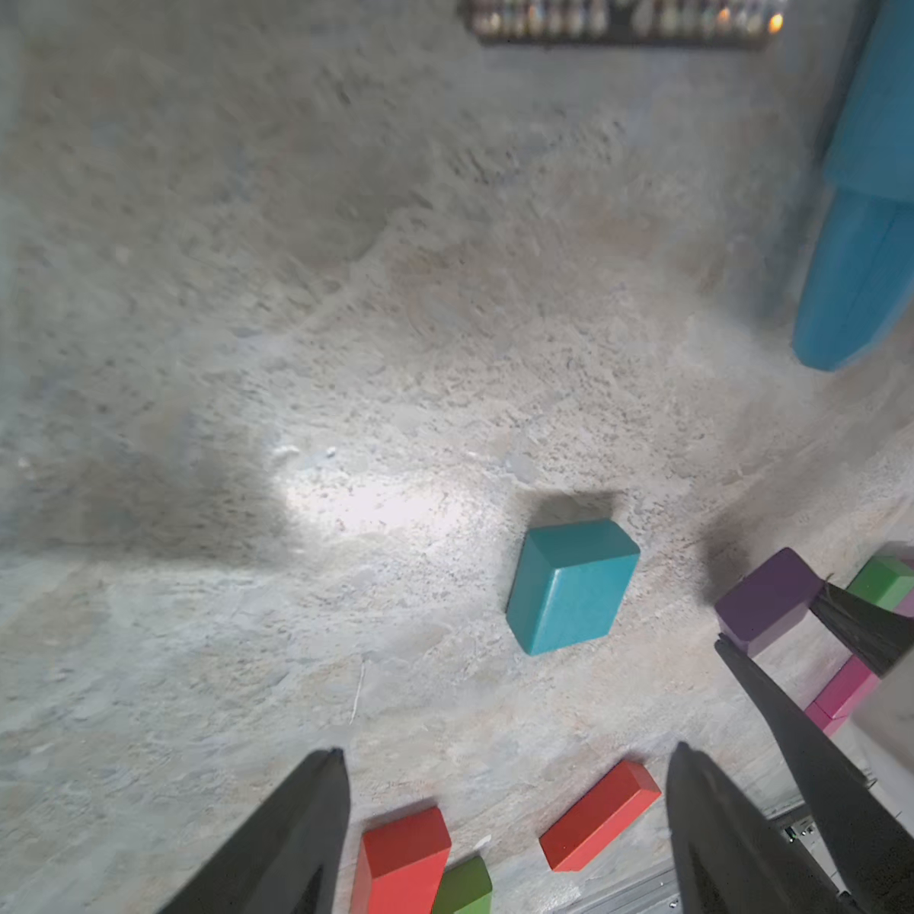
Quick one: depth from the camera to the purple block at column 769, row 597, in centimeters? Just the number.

18.1

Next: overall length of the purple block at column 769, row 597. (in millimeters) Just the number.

38

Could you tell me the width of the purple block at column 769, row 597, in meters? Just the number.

0.023

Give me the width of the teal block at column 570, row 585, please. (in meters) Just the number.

0.032

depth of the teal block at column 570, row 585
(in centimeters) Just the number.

13.1

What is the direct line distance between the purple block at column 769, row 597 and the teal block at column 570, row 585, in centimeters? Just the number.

9.3

